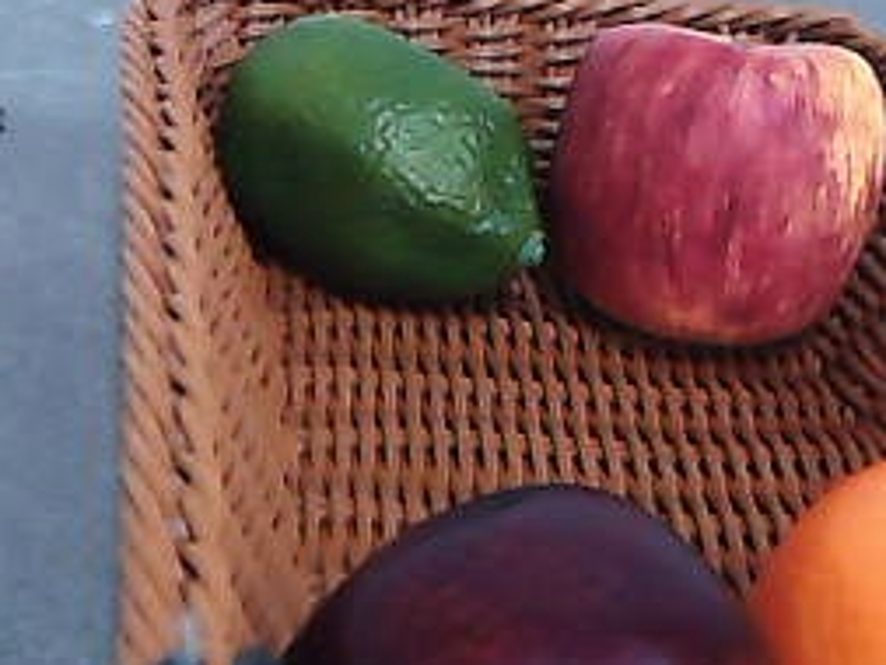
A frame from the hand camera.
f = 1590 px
- What would the green lime-like fruit measure tip to tip? Answer in a sentence.
- It's 8.0 centimetres long.
- how wide the green lime-like fruit is? Tell me briefly.
- Around 5.7 centimetres across.
- Roughly how far is the green lime-like fruit near (376, 162) from the brown wicker basket near (299, 418) in the actual scene? Answer in a sentence.
- That's roughly 5.9 centimetres.
- Quick check: width of the red apple near (719, 166)? Tell me briefly.
- Probably around 6.8 centimetres.
- How far does the camera sit from the red apple near (719, 166)? Tell me briefly.
- 33.1 centimetres or so.
